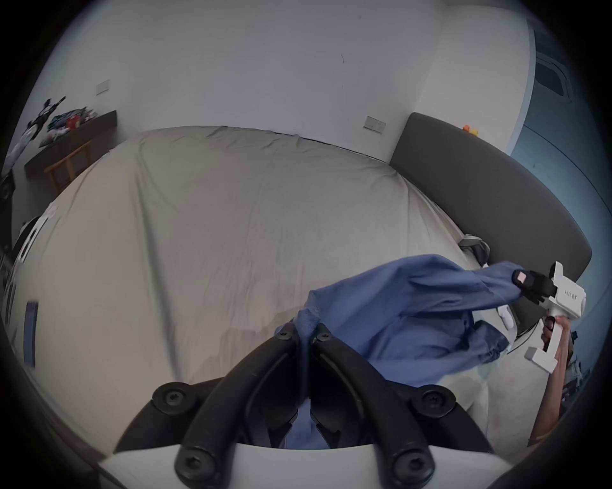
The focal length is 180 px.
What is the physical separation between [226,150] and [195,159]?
0.519ft

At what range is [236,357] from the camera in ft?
0.652

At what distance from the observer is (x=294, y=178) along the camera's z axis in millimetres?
607

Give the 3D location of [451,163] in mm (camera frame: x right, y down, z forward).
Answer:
(829, -471, 749)

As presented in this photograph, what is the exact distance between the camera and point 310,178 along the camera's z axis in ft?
2.107

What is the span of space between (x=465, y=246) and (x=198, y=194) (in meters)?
0.991

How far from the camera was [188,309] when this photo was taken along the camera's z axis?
22.1cm

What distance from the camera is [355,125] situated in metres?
1.103

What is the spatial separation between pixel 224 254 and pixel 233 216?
4.59 inches

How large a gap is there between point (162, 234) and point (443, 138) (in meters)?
1.380

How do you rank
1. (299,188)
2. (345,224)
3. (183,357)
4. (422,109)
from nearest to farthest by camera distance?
1. (183,357)
2. (345,224)
3. (299,188)
4. (422,109)

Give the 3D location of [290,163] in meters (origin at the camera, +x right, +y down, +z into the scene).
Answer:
(-0.064, -0.338, 0.701)

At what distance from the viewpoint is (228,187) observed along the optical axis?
1.554ft

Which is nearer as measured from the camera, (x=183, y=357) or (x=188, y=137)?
(x=183, y=357)

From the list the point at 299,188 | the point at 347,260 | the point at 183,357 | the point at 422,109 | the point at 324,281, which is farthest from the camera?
the point at 422,109

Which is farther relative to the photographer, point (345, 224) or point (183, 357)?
point (345, 224)

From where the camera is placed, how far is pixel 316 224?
445 millimetres

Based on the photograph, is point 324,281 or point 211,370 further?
point 324,281

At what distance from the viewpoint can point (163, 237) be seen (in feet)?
0.961

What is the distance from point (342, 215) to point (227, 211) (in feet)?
1.022

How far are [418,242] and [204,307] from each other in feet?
1.968

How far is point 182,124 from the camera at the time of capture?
0.869 meters

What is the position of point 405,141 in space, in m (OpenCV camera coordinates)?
(0.759, -0.798, 1.104)
